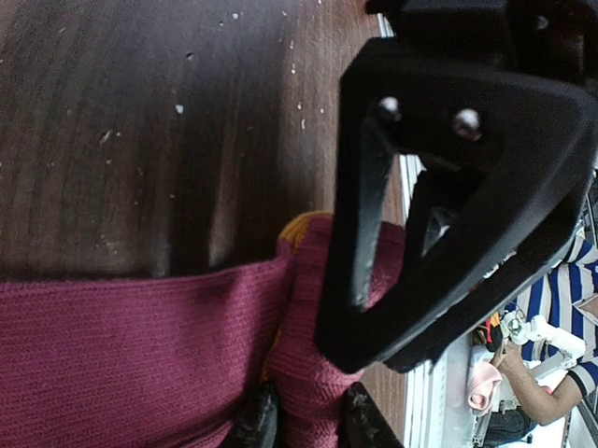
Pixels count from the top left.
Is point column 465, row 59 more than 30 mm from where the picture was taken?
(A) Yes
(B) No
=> A
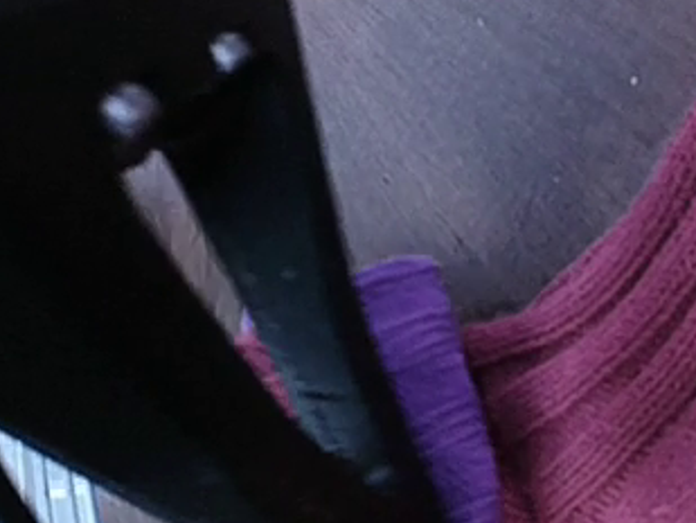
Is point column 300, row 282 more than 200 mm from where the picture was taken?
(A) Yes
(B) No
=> B
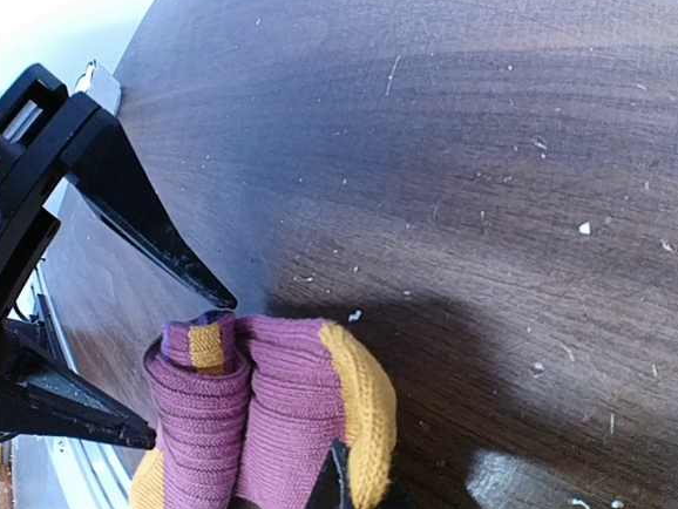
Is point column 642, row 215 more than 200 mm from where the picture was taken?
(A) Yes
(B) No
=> B
